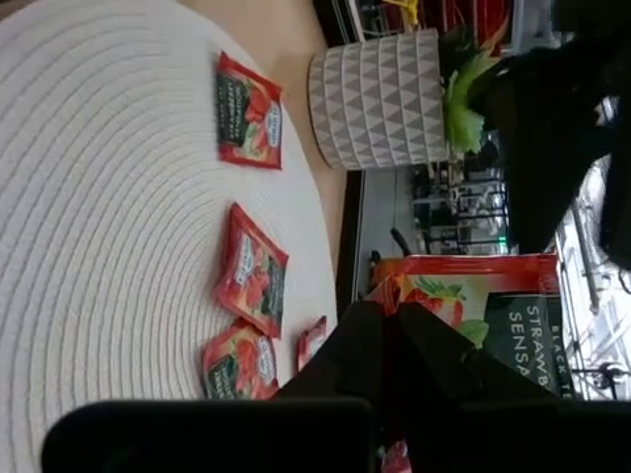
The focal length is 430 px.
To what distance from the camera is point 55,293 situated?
0.152 meters

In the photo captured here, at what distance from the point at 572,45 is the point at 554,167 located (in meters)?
0.048

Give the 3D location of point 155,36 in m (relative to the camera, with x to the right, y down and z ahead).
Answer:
(-0.076, -0.096, 0.208)

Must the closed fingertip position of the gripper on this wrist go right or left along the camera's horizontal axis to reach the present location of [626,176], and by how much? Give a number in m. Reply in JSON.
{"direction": "right", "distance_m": 0.064}

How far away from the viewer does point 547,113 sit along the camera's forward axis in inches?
6.33

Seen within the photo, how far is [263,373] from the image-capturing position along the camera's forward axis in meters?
0.273

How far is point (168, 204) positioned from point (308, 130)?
8.97 inches

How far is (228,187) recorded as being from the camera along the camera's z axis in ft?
0.858

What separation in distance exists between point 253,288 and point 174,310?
6.5 centimetres

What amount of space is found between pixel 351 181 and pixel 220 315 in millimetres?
319

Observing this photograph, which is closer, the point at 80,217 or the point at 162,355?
the point at 80,217

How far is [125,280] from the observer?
18.1 cm

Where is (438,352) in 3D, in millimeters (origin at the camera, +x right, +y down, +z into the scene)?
(21, 20, 71)

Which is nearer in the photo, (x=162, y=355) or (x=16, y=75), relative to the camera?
(x=16, y=75)

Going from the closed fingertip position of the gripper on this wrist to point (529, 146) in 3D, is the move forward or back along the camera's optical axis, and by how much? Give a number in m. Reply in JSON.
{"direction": "forward", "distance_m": 0.050}

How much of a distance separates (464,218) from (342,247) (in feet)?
16.538

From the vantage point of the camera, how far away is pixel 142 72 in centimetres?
19.9

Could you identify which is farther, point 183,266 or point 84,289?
point 183,266

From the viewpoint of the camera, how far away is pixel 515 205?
6.11 inches

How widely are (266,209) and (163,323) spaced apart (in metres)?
0.129

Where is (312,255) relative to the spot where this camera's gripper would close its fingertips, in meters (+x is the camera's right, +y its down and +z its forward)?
(-0.020, -0.002, 0.279)

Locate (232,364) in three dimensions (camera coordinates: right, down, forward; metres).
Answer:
(-0.047, 0.073, 0.242)

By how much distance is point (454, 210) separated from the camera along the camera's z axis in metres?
5.186

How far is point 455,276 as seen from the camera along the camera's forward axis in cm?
10.6

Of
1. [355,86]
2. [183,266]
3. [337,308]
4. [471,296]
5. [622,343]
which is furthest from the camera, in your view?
[622,343]

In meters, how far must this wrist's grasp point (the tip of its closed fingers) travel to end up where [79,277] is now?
0.116

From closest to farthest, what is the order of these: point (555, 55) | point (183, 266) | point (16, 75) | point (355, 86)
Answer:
point (16, 75) < point (555, 55) < point (183, 266) < point (355, 86)
